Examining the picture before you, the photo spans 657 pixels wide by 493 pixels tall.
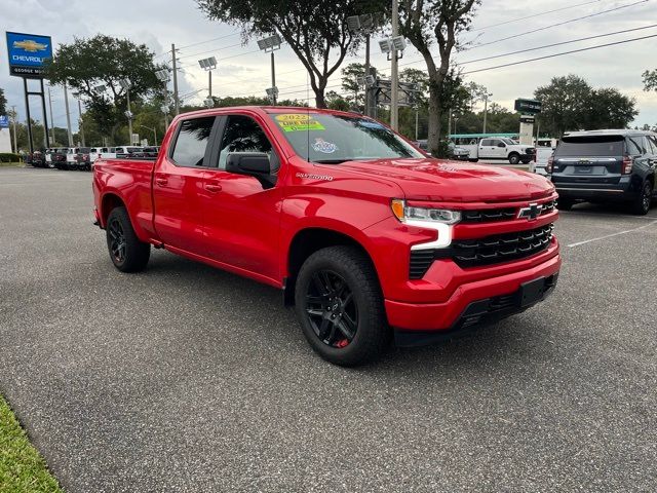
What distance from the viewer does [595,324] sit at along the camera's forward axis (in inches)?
171

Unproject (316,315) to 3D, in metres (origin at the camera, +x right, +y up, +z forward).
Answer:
(-0.08, -0.48, 3.61)

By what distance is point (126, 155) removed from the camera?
24.7 ft

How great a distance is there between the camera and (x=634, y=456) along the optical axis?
99.6 inches

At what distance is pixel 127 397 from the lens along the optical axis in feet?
10.2

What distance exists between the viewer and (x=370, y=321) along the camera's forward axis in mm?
3186

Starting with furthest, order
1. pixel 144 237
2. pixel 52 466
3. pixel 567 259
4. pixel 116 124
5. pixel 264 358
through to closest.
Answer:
pixel 116 124 → pixel 567 259 → pixel 144 237 → pixel 264 358 → pixel 52 466

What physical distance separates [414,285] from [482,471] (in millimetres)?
1029

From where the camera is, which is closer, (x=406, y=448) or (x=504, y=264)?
(x=406, y=448)

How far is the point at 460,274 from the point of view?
2.97m

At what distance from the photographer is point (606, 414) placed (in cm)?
292

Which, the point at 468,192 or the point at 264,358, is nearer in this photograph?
the point at 468,192

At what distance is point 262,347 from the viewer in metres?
3.86

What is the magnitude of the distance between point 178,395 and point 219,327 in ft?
3.84

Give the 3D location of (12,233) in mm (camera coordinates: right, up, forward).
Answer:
(-5434, 221, 8906)

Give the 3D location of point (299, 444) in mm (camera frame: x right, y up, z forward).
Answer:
(-150, -1011, 2646)

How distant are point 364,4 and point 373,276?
979 inches

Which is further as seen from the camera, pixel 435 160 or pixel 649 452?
pixel 435 160

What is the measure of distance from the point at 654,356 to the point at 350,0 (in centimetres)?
2671

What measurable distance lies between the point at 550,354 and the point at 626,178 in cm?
782

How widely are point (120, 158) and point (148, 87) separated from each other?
52.3 metres

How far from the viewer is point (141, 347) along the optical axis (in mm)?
3842

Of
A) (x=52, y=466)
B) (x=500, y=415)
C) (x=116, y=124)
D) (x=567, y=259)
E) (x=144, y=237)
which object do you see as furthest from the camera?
(x=116, y=124)
